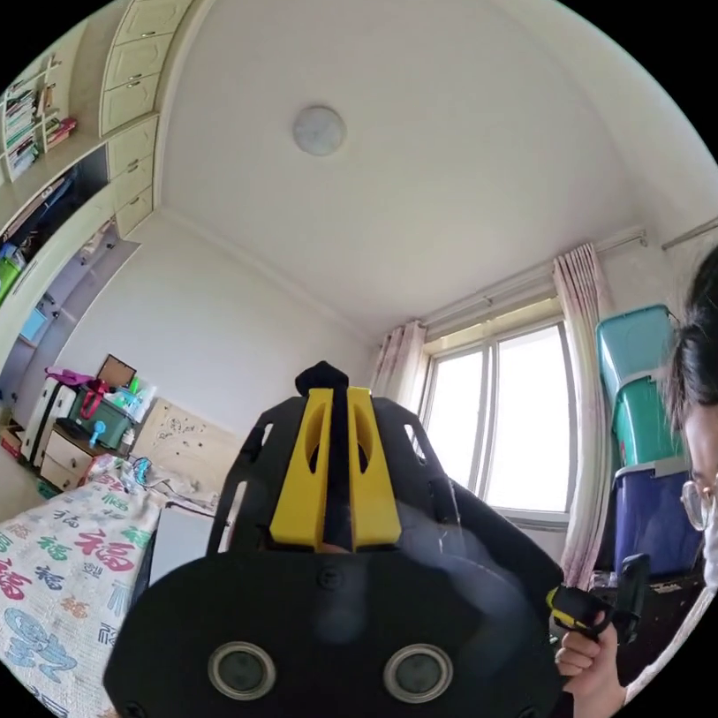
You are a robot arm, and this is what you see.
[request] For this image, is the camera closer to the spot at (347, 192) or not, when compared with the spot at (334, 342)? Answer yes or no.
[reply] yes
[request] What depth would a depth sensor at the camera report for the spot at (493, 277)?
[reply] I'd say 2.48 metres.
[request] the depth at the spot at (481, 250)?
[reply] Approximately 2.27 metres.
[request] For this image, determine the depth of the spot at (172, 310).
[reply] Around 2.34 metres.
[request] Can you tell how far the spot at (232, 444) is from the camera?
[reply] Depth: 2.32 metres.
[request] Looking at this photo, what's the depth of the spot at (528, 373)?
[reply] 2.21 metres.
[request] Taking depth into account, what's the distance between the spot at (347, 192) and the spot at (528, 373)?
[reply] Just about 2.50 metres.
